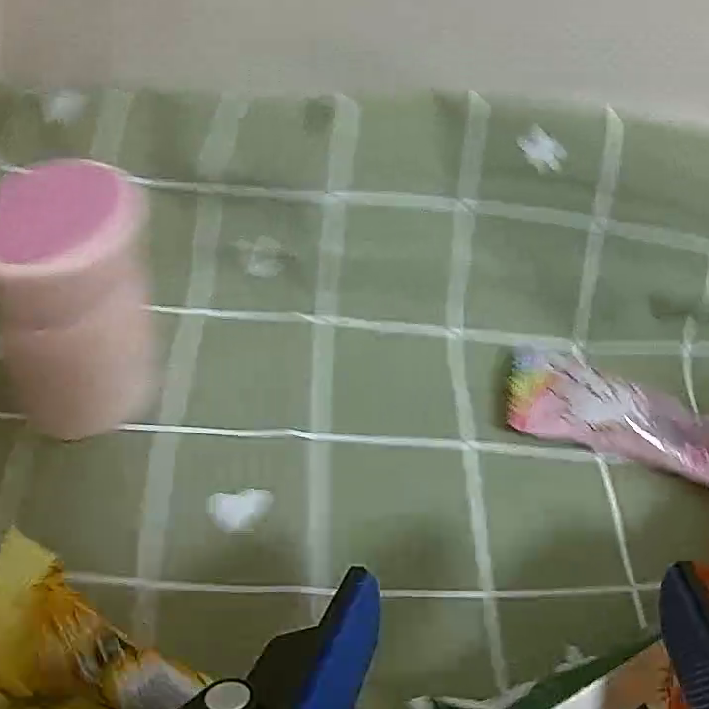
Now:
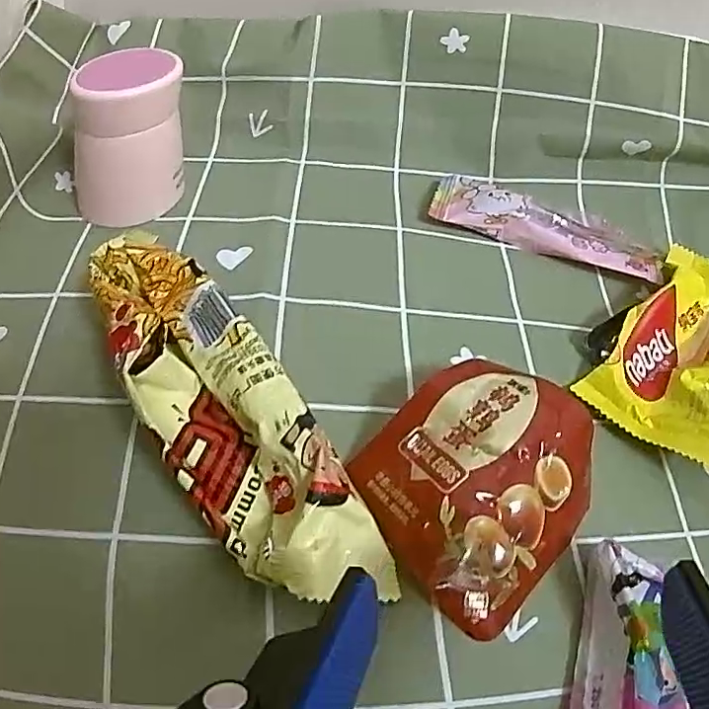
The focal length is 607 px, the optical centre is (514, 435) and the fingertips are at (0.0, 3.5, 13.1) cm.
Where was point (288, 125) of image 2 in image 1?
[303, 262]
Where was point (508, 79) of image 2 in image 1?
[610, 212]
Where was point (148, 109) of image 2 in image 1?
[92, 279]
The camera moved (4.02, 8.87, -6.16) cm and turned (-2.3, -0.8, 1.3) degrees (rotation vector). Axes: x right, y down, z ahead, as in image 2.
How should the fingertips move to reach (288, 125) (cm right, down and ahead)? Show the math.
Same point in image 1: (303, 262)
Lens distortion: too large to triangulate
Depth ≈ 26.2 cm
Right of the camera ≈ -11.4 cm
Down from the camera ≈ -15.6 cm
From the fingertips = (right, down, depth) - fingertips = (-11.4, -15.6, 26.2) - (0.0, 3.5, 13.1) = (-11.4, -19.1, 13.1) cm
Would closing now pinch that exact spot? no
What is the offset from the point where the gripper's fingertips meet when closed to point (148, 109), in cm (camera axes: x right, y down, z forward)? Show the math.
Same point in image 1: (92, 279)
Lens distortion: too large to triangulate
Depth ≈ 17.8 cm
Right of the camera ≈ -14.2 cm
Down from the camera ≈ -12.7 cm
From the fingertips = (right, down, depth) - fingertips = (-14.2, -12.7, 17.8) - (0.0, 3.5, 13.1) = (-14.2, -16.2, 4.7) cm
Would closing now pinch that exact spot? no
